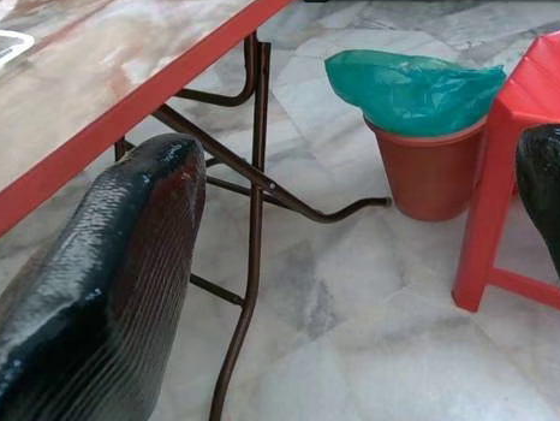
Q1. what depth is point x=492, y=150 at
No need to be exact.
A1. 65 centimetres

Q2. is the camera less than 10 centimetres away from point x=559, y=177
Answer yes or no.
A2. yes

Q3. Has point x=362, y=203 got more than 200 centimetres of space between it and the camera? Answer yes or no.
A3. no

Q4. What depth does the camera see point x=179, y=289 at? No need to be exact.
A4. 9 centimetres

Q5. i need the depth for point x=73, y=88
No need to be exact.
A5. 29 centimetres

